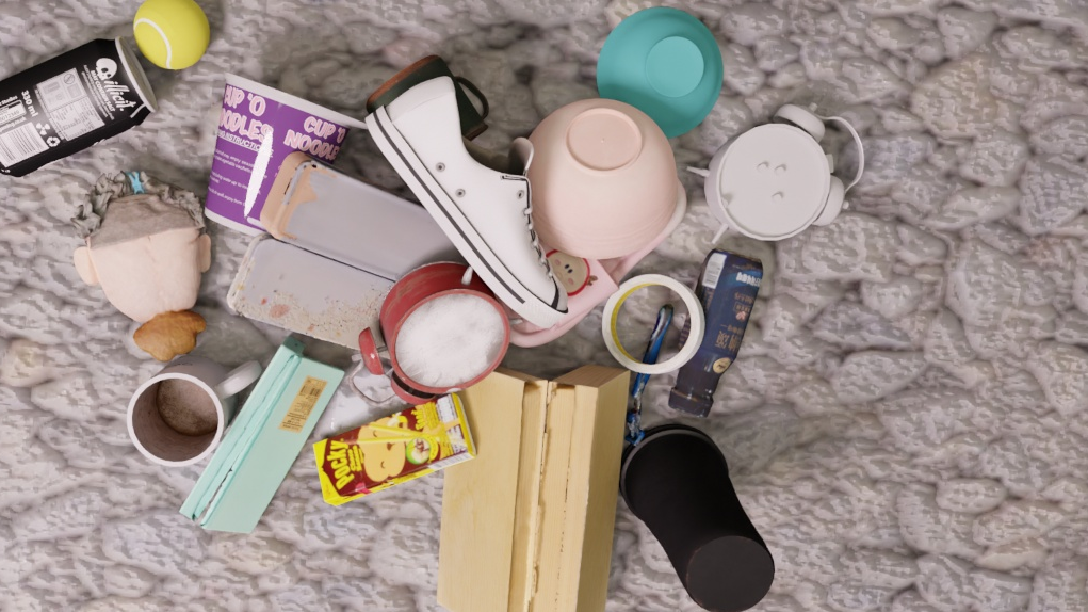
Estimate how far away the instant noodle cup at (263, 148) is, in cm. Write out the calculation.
Opposite edges: (224, 75), (365, 126)
Actual size across the view ≈ 13.1 cm
Size in pixels = √((365 − 224)² + (126 − 75)²) = 150 px
Focal length ≈ 980 px
Depth = focal length × actual size ÷ size in pixels = 980 × 13.1 ÷ 150 = 85.6 cm
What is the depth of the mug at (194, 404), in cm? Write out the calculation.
Opposite edges: (130, 439), (261, 366)
Actual size across the view ≈ 13.7 cm
Size in pixels = √((261 − 130)² + (439 − 366)²) = 150 px
Depth = focal length × actual size ÷ size in pixels = 980 × 13.7 ÷ 150 = 89.5 cm
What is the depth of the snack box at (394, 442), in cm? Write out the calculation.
Opposite edges: (318, 476), (468, 424)
Actual size across the view ≈ 15.0 cm
Size in pixels = √((468 − 318)² + (476 − 424)²) = 159 px
Depth = focal length × actual size ÷ size in pixels = 980 × 15.0 ÷ 159 = 92.5 cm
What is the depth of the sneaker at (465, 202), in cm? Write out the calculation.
Opposite edges: (397, 96), (565, 316)
Actual size across the view ≈ 23.3 cm
Size in pixels = √((565 − 397)² + (316 − 96)²) = 277 px
Depth = focal length × actual size ÷ size in pixels = 980 × 23.3 ÷ 277 = 82.4 cm
